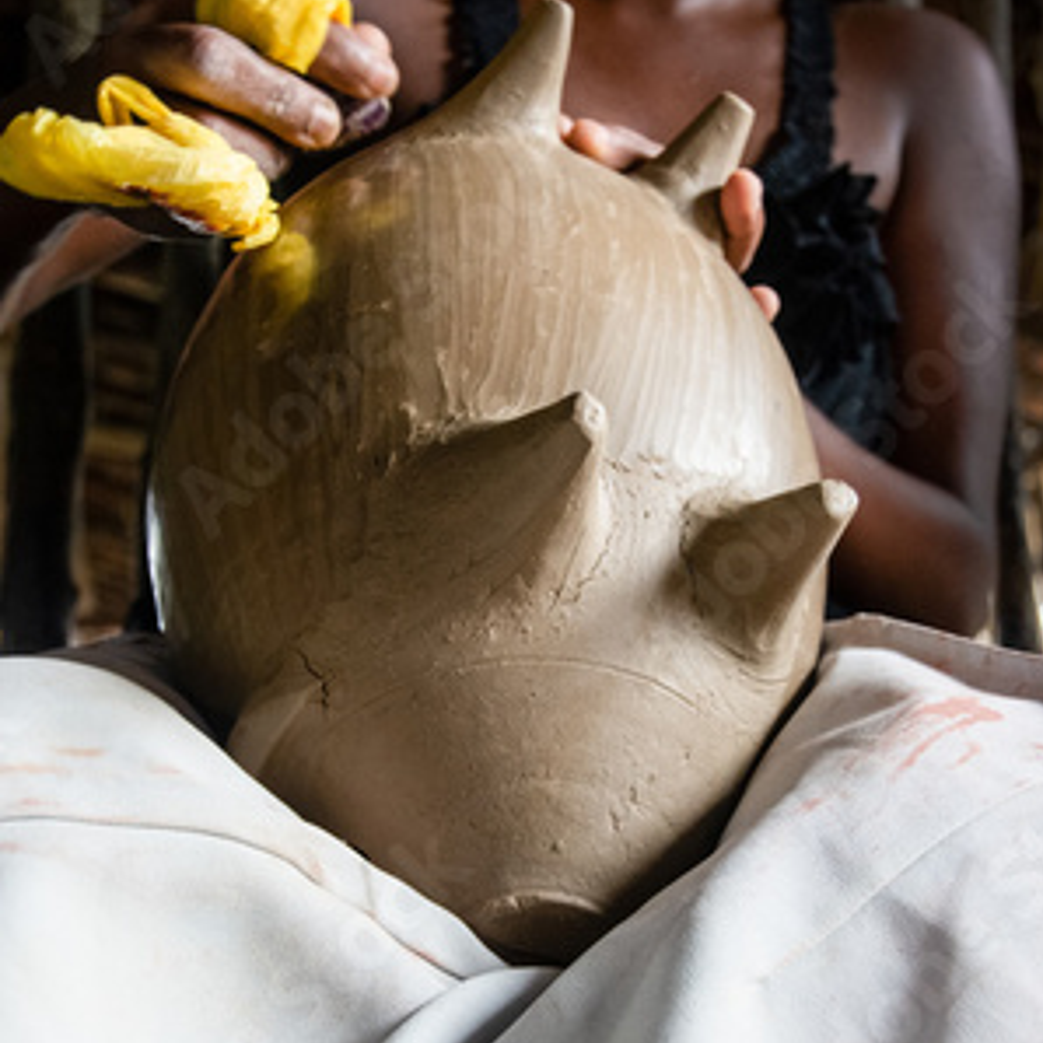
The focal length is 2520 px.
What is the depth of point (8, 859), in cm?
79.8
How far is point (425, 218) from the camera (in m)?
0.938
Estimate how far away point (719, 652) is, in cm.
91.7
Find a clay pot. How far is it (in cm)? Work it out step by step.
Position in the image: (498, 512)
Edges: (519, 953), (533, 15)
Apparent size = √((533 - 519)² + (953 - 15)²) = 938 px
Actual size ≈ 34.0 cm
Depth = focal length · actual size / apparent size = 2520 · 34.0 / 938 = 91.3 cm
